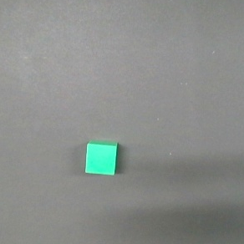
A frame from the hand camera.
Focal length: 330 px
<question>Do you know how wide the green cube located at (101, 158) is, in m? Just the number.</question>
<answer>0.041</answer>
